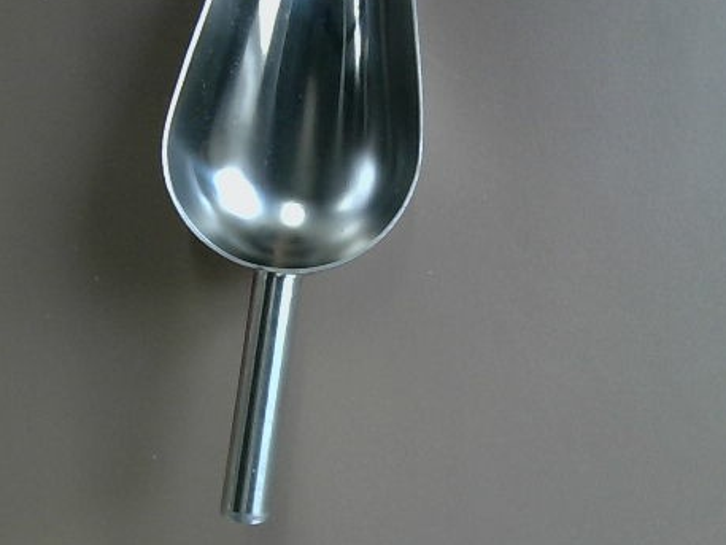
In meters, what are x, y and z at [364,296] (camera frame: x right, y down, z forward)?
(0.001, 0.010, 0.317)

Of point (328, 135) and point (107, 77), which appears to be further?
point (107, 77)

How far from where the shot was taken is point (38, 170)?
0.314 metres

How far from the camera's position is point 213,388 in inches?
12.67

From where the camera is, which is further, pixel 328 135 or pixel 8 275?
pixel 8 275

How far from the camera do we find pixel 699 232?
1.025 ft

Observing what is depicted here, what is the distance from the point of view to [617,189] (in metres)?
0.311

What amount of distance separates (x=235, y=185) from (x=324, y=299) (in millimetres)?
66

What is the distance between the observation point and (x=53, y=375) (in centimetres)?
32.2

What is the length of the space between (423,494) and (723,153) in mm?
193

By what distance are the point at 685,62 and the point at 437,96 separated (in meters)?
0.102

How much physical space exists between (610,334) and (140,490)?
0.715 ft

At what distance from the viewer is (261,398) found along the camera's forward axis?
27.4cm

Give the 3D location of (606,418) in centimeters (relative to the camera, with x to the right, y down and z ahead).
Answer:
(10.5, 6.3, 32.0)

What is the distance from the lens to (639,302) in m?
0.316

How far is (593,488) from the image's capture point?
1.061ft

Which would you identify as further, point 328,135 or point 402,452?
point 402,452

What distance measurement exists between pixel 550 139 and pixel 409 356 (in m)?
0.110

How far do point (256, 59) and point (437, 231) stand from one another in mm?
102

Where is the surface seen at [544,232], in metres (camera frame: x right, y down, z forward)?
(0.077, -0.017, 0.313)

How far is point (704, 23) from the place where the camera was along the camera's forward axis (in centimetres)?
30.4
